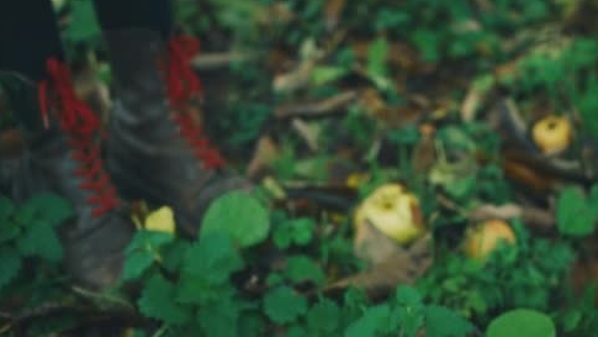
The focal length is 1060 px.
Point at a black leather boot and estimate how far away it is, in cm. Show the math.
Position in the image: (74, 180)
Edge pixels: (49, 62), (106, 287)
Apparent size = √((106 - 49)² + (287 - 62)²) = 232 px
Actual size ≈ 24.7 cm
Distance = focal length · actual size / apparent size = 1060 · 24.7 / 232 = 112.9 cm
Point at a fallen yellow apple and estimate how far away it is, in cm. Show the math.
Position in the image: (392, 212)
Edge pixels: (363, 201), (424, 227)
Apparent size = √((424 - 363)² + (227 - 201)²) = 66 px
Actual size ≈ 7.3 cm
Distance = focal length · actual size / apparent size = 1060 · 7.3 / 66 = 117.2 cm
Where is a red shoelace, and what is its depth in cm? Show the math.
Position in the image: (78, 135)
Edge pixels: (48, 61), (109, 210)
Apparent size = √((109 - 48)² + (210 - 61)²) = 161 px
Actual size ≈ 16.9 cm
Distance = focal length · actual size / apparent size = 1060 · 16.9 / 161 = 111.3 cm
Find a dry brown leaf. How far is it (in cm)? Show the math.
Position in the image: (392, 270)
Edge pixels: (327, 290), (432, 251)
Apparent size = √((432 - 327)² + (290 - 251)²) = 112 px
Actual size ≈ 11.7 cm
Distance = focal length · actual size / apparent size = 1060 · 11.7 / 112 = 110.7 cm
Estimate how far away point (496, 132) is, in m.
1.353
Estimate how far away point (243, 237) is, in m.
1.093
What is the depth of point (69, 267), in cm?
111.8
